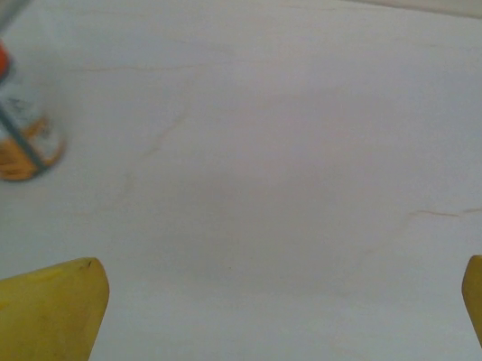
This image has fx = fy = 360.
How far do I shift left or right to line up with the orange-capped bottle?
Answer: To line the gripper up with the orange-capped bottle, it needs to move 18 cm left.
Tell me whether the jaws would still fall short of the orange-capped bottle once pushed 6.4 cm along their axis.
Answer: yes
